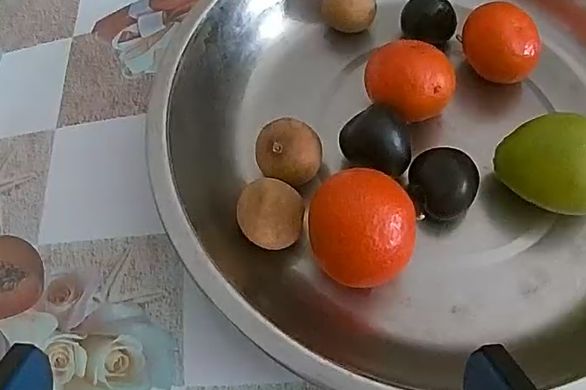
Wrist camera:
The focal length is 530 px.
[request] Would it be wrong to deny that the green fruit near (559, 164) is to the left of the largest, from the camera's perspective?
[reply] No.
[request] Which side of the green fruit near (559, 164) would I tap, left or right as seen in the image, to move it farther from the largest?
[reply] Left.
